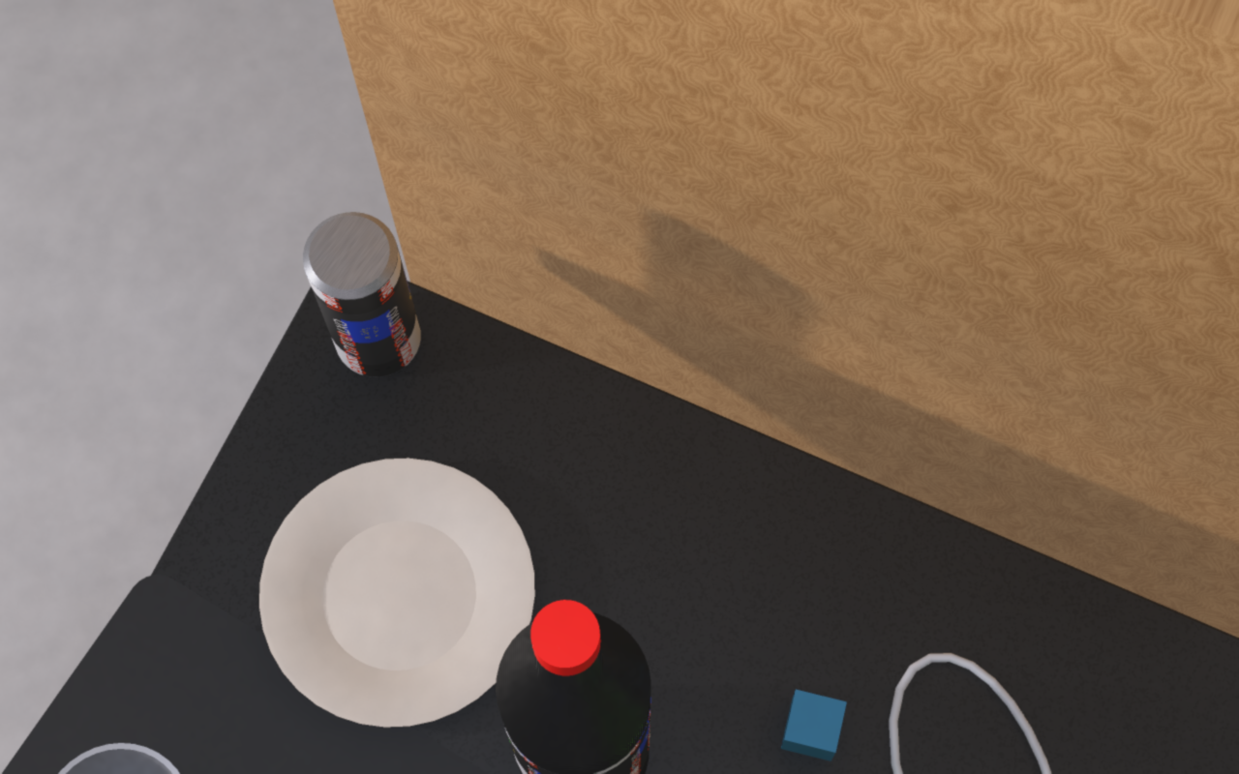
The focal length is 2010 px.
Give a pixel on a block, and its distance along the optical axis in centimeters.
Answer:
[813, 725], 113.0 centimeters

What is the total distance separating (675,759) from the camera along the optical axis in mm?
1154

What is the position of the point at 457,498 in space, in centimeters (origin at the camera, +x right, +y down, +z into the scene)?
(-9.6, 6.6, 119.4)

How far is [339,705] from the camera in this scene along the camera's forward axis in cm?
115.0

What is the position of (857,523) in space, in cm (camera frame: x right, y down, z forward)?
(14.2, 8.2, 120.0)

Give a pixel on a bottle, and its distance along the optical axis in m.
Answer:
[575,695], 0.922 m

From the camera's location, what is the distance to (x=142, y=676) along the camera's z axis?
117.2 cm

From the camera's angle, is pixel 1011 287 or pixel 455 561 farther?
pixel 455 561

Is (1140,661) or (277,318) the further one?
(277,318)

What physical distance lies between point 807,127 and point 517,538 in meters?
0.318

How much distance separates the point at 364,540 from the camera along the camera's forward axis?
119.5 cm

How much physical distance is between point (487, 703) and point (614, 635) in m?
0.221

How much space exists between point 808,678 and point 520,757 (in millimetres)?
215

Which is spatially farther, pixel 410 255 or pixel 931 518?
pixel 410 255

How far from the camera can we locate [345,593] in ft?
3.885

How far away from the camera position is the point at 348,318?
114.0 centimetres

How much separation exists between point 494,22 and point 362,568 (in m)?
0.337

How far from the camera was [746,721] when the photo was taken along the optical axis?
1.161m

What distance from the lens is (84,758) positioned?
104.8cm
